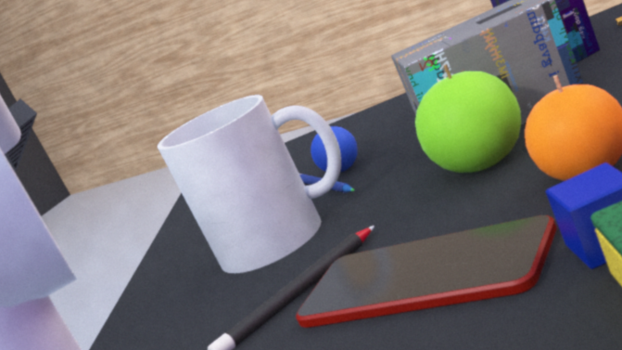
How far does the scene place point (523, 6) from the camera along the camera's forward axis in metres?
0.665

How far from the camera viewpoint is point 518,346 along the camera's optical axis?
15.75 inches

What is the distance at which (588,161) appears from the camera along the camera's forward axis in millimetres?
505

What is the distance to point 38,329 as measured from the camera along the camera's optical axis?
254mm

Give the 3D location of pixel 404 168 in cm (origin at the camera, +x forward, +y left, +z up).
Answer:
(69.6, -7.4, 0.5)

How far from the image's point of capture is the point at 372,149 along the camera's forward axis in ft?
2.566

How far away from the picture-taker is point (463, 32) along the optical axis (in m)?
0.668

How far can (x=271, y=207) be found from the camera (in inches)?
24.63

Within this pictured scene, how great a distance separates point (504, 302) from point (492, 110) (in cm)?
18.0

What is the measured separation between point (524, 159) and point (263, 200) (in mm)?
184

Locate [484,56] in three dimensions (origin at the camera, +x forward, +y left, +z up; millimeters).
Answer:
(653, -129, 88)

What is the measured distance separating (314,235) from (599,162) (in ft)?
0.729

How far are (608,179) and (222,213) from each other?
0.933 feet

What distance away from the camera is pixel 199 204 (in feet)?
2.068

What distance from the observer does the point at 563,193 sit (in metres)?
0.442

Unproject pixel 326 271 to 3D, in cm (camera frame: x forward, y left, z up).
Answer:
(55.5, -1.0, -6.1)
